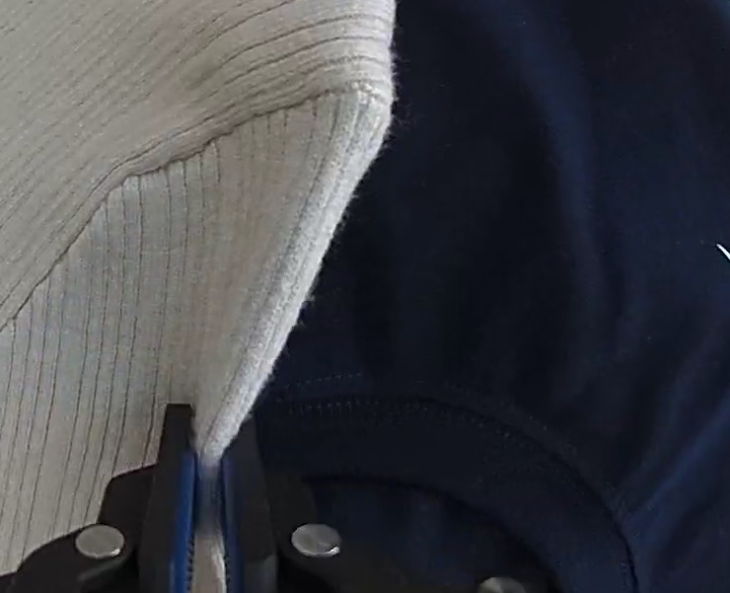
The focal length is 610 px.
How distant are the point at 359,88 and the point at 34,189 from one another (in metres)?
0.08

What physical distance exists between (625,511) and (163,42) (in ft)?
0.51

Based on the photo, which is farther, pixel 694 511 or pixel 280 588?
pixel 694 511

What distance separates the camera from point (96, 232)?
12.1cm

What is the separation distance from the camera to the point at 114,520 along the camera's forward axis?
0.08 metres

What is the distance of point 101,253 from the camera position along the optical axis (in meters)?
0.12

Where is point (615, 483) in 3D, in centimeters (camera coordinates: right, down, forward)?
(6.3, 4.4, 13.4)

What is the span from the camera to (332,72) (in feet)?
0.36

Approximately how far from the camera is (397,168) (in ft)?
0.48

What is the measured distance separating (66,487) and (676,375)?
146 mm

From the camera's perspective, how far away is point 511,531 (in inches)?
5.17

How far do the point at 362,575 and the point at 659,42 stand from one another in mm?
150

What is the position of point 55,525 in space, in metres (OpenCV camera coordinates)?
(-0.067, 0.054, 0.117)

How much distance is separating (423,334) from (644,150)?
0.246ft

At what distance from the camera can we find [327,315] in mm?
146

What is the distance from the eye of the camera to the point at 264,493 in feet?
0.30

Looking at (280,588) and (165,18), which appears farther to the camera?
(165,18)

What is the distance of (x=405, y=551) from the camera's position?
0.13 m

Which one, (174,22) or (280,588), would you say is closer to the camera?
(280,588)

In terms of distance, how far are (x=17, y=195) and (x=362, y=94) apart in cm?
8.2

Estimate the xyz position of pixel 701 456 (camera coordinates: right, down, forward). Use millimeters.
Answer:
(90, 41, 137)
